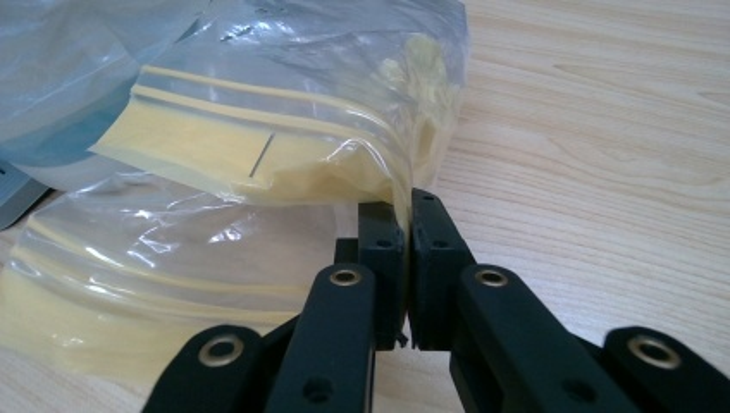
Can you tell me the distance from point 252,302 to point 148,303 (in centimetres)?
4.4

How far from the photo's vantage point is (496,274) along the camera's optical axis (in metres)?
0.073

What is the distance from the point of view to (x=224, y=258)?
0.171 meters

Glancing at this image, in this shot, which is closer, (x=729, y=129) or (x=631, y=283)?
(x=631, y=283)

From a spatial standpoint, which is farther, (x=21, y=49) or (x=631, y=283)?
(x=631, y=283)

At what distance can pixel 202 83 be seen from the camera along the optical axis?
166 mm

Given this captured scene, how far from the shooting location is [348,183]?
0.406ft

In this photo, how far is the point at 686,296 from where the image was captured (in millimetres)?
147

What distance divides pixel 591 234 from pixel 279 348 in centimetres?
15.3

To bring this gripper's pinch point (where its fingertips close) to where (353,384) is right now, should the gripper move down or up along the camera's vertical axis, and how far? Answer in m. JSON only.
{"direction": "down", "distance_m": 0.017}

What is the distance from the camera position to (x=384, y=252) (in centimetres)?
8.0

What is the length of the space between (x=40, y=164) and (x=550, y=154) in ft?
0.786

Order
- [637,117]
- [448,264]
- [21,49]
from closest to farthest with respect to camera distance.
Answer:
[448,264] → [21,49] → [637,117]

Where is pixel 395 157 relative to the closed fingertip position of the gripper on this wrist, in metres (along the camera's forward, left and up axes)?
(0.008, -0.001, 0.022)

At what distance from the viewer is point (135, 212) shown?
7.00 inches

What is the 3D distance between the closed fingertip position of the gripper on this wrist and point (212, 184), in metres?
0.073

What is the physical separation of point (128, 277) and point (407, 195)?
0.440ft

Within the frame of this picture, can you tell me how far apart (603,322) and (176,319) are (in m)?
0.172

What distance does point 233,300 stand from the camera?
16.2 cm

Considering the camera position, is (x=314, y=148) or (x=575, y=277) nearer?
(x=314, y=148)

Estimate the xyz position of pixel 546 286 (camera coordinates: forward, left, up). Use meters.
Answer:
(0.154, -0.075, -0.033)

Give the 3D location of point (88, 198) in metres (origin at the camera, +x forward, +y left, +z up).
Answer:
(0.182, 0.135, 0.004)

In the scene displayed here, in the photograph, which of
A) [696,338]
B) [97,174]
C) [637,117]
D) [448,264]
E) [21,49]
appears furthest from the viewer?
[637,117]

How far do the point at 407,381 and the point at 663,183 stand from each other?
0.501 ft

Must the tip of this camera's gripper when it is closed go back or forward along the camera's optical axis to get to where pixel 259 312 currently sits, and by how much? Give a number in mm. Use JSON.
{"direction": "forward", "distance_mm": 46}

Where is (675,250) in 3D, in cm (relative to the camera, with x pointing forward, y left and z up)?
(15.8, -13.3, -1.9)

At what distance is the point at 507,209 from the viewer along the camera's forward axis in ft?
0.572
